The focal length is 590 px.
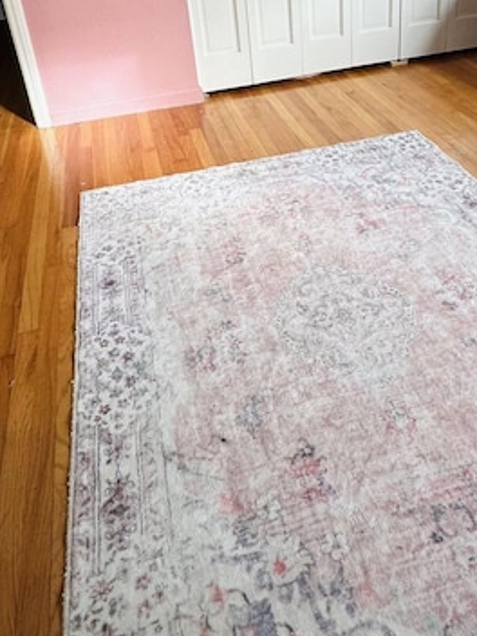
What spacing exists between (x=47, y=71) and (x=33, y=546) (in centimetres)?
225

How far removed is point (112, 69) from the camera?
2869 mm

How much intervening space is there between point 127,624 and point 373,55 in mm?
2998

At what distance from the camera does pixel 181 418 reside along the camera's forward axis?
5.23ft

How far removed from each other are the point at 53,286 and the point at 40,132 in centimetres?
130

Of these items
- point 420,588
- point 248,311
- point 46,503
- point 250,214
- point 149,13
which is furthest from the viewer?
point 149,13

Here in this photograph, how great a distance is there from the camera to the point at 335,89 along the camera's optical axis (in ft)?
10.0

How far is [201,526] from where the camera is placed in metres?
1.39

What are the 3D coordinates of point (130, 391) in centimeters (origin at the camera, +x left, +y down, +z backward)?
(28, 16, -166)

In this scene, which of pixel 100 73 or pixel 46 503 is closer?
pixel 46 503

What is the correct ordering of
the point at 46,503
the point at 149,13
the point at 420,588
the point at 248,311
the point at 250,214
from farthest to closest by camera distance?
the point at 149,13, the point at 250,214, the point at 248,311, the point at 46,503, the point at 420,588

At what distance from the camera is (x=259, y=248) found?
6.72ft

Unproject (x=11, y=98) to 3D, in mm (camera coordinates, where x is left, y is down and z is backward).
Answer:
(1330, -1301, -3324)

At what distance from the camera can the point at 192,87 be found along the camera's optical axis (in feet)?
9.90

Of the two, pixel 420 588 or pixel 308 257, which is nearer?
pixel 420 588

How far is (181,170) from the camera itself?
2522 mm

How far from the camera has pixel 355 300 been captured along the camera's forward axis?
71.7 inches

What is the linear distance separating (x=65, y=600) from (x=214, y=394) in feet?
1.71

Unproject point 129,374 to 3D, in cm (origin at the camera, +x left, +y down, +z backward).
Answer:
(29, 12, -170)

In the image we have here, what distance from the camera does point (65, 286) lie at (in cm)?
202

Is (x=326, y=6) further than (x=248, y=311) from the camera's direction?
Yes

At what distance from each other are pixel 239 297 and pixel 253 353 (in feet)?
0.77

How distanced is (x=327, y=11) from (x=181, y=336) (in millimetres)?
2197
